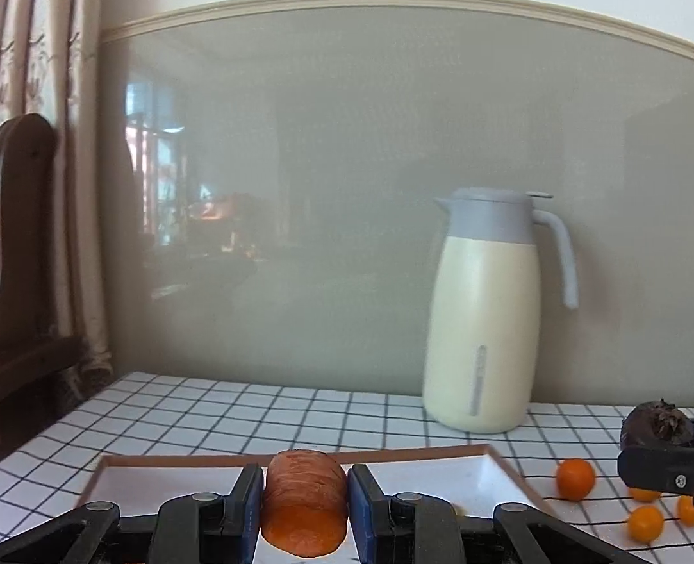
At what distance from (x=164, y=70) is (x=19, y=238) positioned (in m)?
0.33

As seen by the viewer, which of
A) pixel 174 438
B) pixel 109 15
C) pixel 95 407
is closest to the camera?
pixel 174 438

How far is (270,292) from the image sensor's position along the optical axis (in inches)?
26.81

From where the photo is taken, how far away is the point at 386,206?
650 millimetres

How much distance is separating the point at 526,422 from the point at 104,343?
2.070 ft

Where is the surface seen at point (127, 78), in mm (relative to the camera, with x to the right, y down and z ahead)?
(-336, -340, 663)

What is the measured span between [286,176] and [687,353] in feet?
2.20

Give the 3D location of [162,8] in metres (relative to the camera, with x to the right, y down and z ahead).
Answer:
(-0.286, -0.469, 0.661)

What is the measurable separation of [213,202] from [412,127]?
0.30m

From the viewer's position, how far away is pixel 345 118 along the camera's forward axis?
642mm

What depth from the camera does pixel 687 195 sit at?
594 mm

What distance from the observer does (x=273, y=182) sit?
663 mm

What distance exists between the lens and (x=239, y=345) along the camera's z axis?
69.4cm

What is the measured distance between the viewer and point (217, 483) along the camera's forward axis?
0.35 meters

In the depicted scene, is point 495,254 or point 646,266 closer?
point 495,254

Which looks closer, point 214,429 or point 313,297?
point 214,429

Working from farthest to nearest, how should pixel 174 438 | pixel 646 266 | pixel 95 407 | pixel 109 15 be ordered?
pixel 109 15 → pixel 646 266 → pixel 95 407 → pixel 174 438

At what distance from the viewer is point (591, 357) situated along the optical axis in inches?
25.07

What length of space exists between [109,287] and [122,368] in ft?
0.45

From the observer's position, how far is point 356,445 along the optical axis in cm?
48.9

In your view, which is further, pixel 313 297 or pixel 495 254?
pixel 313 297

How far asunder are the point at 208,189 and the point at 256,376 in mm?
286

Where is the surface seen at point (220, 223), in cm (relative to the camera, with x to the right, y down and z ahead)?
(-18.1, -8.7, 67.8)
